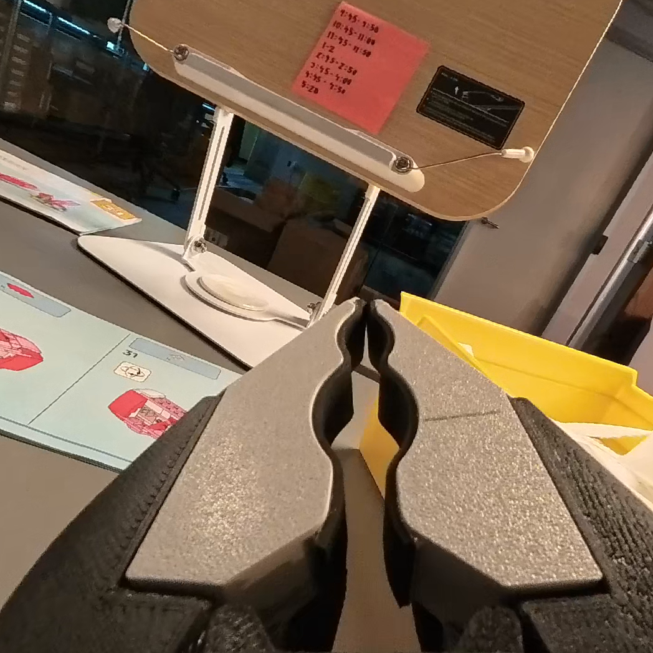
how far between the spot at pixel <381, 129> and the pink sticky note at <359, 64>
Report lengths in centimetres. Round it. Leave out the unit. 5
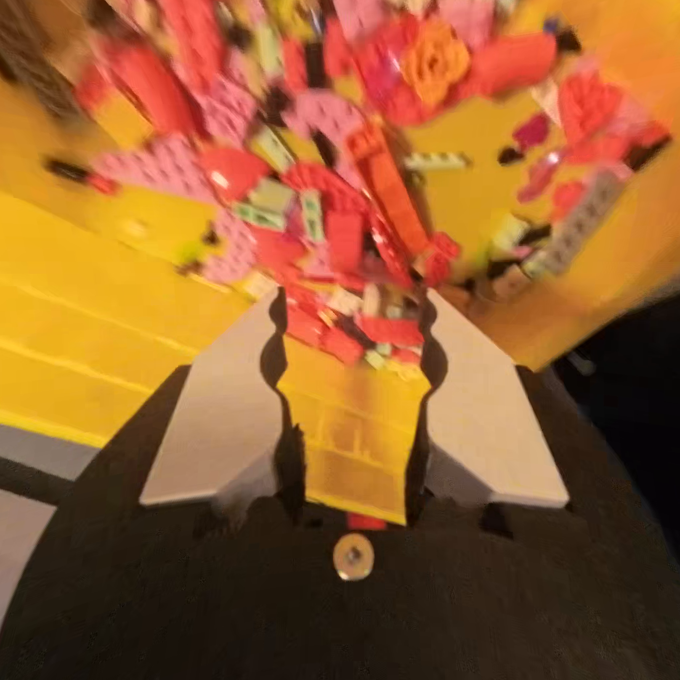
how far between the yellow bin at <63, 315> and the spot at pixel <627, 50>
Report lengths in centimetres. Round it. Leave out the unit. 24
